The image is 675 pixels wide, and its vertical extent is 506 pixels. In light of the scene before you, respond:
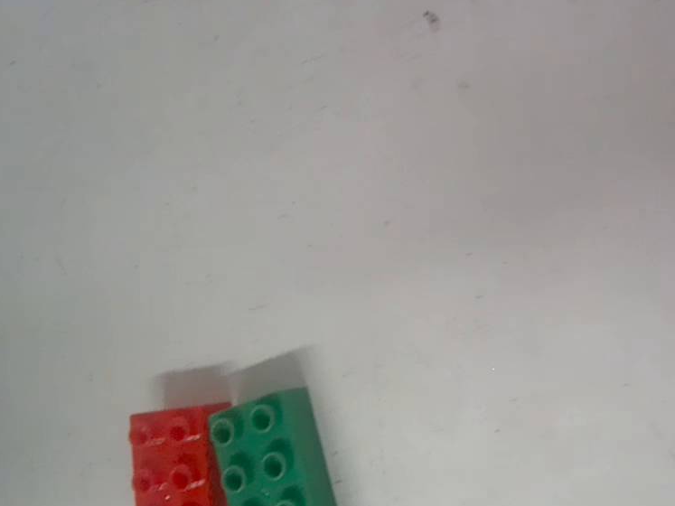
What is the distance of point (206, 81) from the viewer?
0.912ft

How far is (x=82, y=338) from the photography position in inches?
11.22

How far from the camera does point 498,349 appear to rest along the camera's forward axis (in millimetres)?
212

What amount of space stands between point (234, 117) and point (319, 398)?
11.4cm

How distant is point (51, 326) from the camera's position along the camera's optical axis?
292 millimetres

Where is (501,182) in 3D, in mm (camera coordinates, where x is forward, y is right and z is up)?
(220, 62, 24)

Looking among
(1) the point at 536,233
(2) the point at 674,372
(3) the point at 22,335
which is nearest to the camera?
(2) the point at 674,372

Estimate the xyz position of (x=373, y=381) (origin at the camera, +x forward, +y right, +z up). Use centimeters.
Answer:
(22.9, 1.5, -4.6)

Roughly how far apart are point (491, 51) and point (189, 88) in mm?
129

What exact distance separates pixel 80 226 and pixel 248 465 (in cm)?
13.1

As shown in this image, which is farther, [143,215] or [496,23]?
[143,215]

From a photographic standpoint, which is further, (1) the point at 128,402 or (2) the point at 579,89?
(1) the point at 128,402

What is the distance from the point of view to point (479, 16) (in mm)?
233

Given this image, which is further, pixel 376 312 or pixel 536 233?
pixel 376 312

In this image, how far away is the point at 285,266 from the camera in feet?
0.82

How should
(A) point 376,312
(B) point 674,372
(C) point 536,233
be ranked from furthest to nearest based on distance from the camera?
(A) point 376,312, (C) point 536,233, (B) point 674,372

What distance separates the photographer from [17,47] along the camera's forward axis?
1.056 ft

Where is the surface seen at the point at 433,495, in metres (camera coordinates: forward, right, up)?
(0.214, 0.036, -0.083)

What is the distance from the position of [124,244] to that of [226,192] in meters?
0.05

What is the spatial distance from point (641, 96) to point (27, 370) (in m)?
0.27

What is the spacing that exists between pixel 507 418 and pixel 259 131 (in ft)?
0.48

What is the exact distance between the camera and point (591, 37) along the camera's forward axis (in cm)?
21.4

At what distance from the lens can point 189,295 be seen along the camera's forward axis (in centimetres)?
26.7
